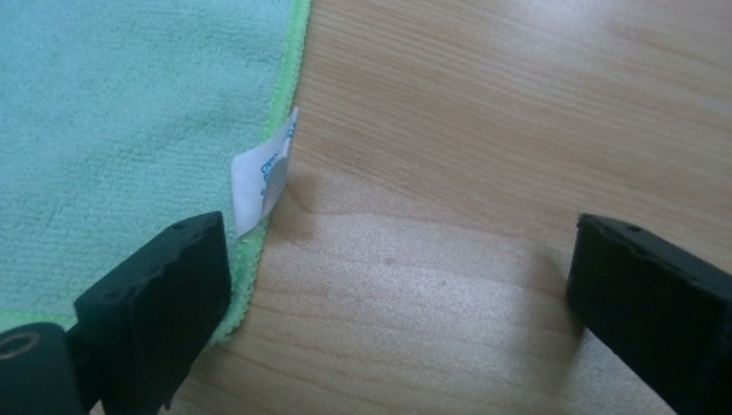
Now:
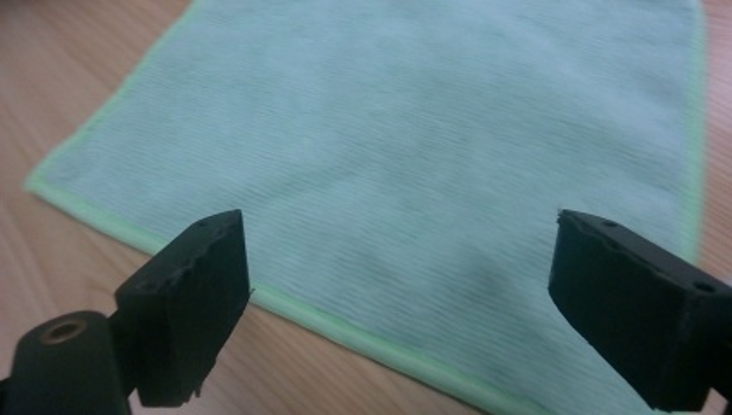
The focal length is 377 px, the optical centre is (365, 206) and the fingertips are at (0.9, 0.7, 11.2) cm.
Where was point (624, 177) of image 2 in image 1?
[224, 58]
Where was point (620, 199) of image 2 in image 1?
[212, 80]
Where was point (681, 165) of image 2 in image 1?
[281, 34]
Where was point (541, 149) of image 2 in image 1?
[137, 48]
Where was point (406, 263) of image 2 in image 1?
out of view
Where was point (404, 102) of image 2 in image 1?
out of view
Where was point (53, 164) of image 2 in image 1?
out of view
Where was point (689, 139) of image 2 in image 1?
[292, 8]
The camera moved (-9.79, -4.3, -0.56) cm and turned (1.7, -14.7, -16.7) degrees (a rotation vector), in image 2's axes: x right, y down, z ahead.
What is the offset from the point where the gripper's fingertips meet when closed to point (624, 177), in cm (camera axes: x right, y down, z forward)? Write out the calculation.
Same point in image 1: (224, 58)
Lens distortion: small
With the camera's turn undone = (224, 58) rotated by (-1.7, 14.7, 16.7) degrees = (370, 58)
Parallax in x = 370 - 624 = -254 px
Pixels from centre = 370 - 365 = 5 px
Depth = (focal length * move right - pixels from centre * move ahead) / parallax = (377 * (-9.79) - 5 * (-0.56)) / (-254) = (-3690.83 - (-2.8)) / (-254) = -3688.03 / (-254) = 14.5 cm
Right of the camera ~ 10.1 cm
Down from the camera ~ -1.2 cm
Offset = (right, down, depth) - fingertips = (10.1, -1.2, 14.5) - (0.9, 0.7, 11.2) = (9.2, -1.9, 3.3) cm
If I closed now, would that point be between the fingertips? no
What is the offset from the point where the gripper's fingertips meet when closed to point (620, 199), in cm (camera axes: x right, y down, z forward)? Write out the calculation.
Same point in image 1: (212, 80)
Lens distortion: small
With the camera's turn undone = (212, 80) rotated by (-1.7, 14.7, 16.7) degrees = (353, 76)
Parallax in x = 353 - 620 = -267 px
Pixels from centre = 353 - 365 = -12 px
Depth = (focal length * move right - pixels from centre * move ahead) / parallax = (377 * (-9.79) - (-12) * (-0.56)) / (-267) = (-3690.83 - 6.72) / (-267) = -3697.55 / (-267) = 13.8 cm
Right of the camera = (x - centre x) * depth / focal length = (620 - 365) * 13.8 / 377 = 9.3 cm
Down from the camera = (y - centre y) * depth / focal length = (199 - 206) * 13.8 / 377 = -0.3 cm
Offset = (right, down, depth) - fingertips = (9.3, -0.3, 13.8) - (0.9, 0.7, 11.2) = (8.4, -1.0, 2.6) cm
If I closed now, would that point be between the fingertips? no
